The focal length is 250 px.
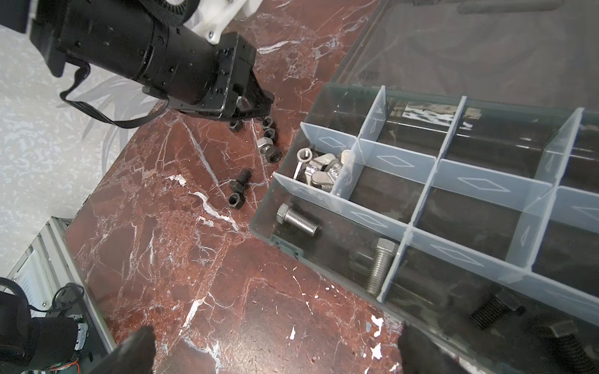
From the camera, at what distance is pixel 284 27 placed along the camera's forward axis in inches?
18.78

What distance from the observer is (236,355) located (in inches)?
10.51

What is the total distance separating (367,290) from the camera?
23.2cm

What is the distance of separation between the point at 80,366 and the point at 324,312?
377 mm

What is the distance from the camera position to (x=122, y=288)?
0.36 m

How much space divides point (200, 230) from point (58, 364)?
0.27 m

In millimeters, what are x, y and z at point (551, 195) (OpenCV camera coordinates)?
(173, 6, 190)

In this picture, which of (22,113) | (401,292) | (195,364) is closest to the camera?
(401,292)

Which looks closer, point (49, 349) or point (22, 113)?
point (49, 349)

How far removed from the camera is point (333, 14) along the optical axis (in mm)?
441

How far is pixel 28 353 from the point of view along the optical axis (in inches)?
10.49

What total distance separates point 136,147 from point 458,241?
0.58 meters

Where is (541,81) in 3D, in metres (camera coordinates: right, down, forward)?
(0.243, -0.099, 0.282)

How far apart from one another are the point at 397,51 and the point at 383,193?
0.653 ft

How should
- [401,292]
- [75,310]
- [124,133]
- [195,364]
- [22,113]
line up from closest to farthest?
1. [401,292]
2. [195,364]
3. [75,310]
4. [22,113]
5. [124,133]

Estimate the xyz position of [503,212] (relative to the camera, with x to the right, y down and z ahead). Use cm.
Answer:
(18.3, 2.3, 24.3)

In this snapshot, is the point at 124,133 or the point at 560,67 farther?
the point at 124,133

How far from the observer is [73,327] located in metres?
0.33

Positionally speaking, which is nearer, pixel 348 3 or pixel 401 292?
pixel 401 292

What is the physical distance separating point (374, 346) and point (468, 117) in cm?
22.6

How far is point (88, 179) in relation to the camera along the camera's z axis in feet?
1.81

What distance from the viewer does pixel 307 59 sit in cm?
42.0

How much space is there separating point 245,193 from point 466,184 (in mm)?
257
